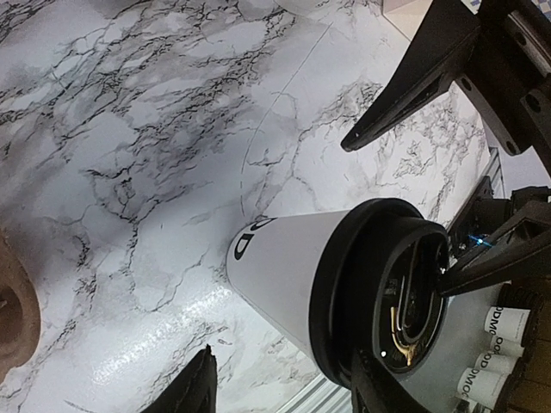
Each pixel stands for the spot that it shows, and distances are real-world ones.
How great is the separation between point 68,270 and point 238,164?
13.7 centimetres

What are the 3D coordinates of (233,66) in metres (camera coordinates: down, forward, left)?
(-0.109, 0.197, 0.035)

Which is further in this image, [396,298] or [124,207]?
[124,207]

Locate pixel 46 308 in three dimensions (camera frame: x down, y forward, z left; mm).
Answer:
(61, 136, 148)

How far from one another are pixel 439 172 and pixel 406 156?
0.084 metres

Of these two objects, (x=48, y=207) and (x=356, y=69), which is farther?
(x=356, y=69)

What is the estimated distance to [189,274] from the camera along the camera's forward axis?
18.7 centimetres

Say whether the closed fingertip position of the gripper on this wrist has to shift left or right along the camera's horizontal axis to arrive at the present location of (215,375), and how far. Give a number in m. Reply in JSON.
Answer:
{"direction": "left", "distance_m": 0.025}

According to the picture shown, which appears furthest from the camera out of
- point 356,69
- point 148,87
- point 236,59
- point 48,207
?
point 356,69

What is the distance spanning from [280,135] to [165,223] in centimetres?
10.8

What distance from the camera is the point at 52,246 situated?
0.139 m

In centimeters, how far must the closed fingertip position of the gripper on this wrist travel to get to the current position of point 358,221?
5.8

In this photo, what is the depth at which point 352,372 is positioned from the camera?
0.090 meters

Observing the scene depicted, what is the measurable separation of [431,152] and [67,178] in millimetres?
384

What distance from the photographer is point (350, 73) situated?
0.259 metres

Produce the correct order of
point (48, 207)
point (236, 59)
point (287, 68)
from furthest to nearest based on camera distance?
point (287, 68) > point (236, 59) > point (48, 207)

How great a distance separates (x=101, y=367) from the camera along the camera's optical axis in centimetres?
15.3

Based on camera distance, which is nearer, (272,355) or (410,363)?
(410,363)

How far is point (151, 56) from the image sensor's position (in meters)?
0.165

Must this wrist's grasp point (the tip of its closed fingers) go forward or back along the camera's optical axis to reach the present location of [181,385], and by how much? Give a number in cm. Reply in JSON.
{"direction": "back", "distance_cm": 2.5}

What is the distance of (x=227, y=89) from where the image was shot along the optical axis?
0.196 m

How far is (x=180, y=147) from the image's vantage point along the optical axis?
0.181m

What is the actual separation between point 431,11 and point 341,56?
19.2 cm

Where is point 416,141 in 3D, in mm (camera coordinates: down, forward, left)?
(-86, 319, -163)

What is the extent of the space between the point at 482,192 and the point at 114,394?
1.905 ft

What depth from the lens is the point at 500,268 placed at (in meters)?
0.090

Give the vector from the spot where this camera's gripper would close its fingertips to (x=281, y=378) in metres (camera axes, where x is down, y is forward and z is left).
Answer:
(0.093, 0.136, 0.000)
